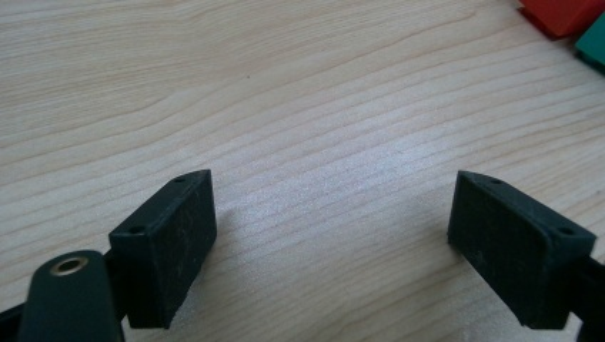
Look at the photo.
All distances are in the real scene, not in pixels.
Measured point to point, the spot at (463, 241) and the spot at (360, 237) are 3 centimetres apart.
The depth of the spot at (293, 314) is 9 centimetres.
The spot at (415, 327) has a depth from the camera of 9 centimetres.
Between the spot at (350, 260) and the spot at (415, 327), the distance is 3 centimetres.
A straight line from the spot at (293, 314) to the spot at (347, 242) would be 3 centimetres long.
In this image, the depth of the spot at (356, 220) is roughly 11 centimetres.
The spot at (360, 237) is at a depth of 10 centimetres.
